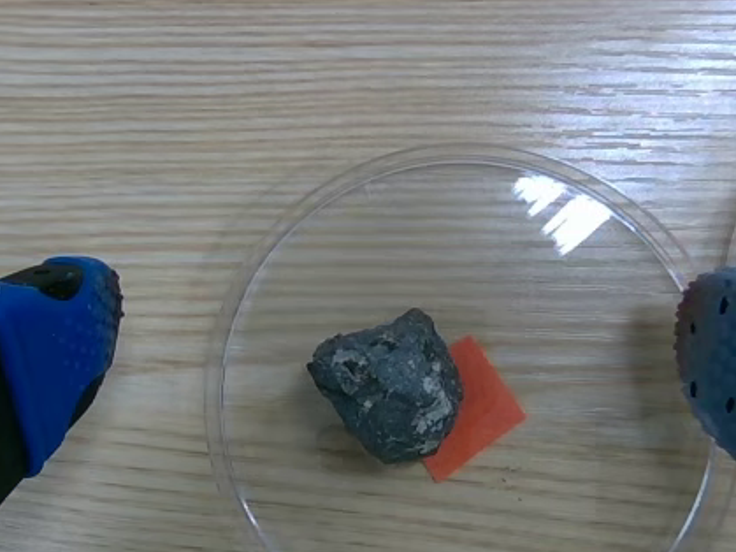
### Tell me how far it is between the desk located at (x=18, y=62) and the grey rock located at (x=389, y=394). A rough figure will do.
From the desk located at (x=18, y=62) to the grey rock located at (x=389, y=394) it is 0.10 m.

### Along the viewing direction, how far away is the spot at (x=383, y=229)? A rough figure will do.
From the viewpoint of this photo, the spot at (x=383, y=229) is 0.13 m away.

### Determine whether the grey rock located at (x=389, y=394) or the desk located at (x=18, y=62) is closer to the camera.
The nearer to the camera, of the grey rock located at (x=389, y=394) and the desk located at (x=18, y=62), is the grey rock.

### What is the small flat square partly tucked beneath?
The rock

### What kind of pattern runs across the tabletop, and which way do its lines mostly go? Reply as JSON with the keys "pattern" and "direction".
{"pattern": "wood grain", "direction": "horizontal"}

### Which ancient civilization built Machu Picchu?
The Inca

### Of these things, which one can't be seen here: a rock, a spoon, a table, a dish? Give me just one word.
Spoon

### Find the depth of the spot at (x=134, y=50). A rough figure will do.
The spot at (x=134, y=50) has a depth from the camera of 0.14 m.

